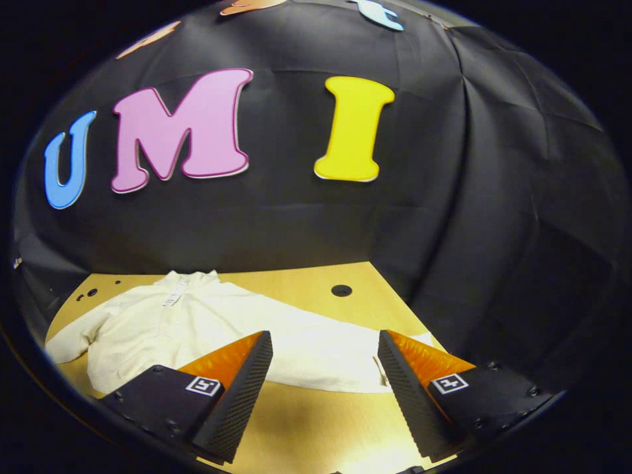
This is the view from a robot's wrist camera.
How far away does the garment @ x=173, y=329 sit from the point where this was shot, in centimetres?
33.9cm
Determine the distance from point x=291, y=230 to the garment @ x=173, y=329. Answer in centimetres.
42.0cm
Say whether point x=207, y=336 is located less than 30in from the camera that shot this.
yep
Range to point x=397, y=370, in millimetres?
88mm
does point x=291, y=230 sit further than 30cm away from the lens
yep
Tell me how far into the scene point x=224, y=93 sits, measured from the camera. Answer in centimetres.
35.1cm
